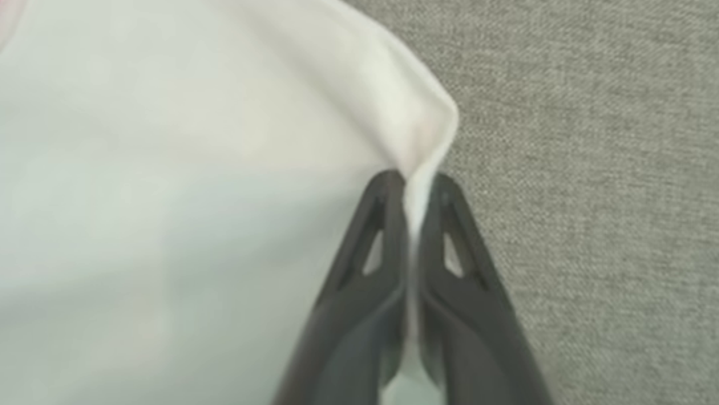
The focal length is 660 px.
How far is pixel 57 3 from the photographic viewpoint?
11.9 cm

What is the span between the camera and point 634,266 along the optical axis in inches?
5.05

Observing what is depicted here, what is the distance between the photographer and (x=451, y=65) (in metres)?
0.13

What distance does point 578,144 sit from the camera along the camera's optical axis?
0.13 meters

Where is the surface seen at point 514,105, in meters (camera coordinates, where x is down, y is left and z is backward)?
(-0.019, -0.031, -0.127)

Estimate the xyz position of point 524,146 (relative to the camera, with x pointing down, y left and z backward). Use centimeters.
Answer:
(-1.1, -3.3, -12.7)

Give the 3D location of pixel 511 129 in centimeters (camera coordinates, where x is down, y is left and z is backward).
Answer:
(-1.5, -3.0, -12.7)

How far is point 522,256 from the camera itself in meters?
0.13

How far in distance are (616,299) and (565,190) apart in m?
0.02

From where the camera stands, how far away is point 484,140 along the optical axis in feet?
0.41

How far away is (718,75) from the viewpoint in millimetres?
130

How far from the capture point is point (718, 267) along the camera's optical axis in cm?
12.9

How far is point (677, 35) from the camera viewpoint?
0.426 ft
